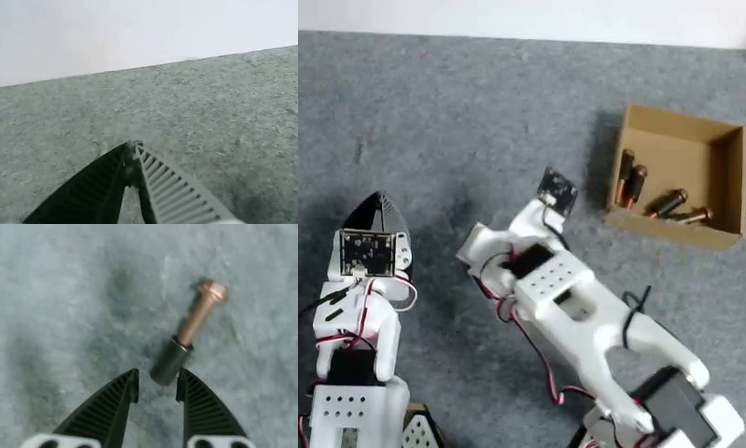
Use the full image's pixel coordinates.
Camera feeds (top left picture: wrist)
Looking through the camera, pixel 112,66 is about 47 centimetres away.
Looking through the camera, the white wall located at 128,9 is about 41 centimetres away.
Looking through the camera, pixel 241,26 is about 42 centimetres away.
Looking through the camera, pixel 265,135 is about 28 centimetres away.
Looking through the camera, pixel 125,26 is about 42 centimetres away.
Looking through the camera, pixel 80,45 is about 44 centimetres away.
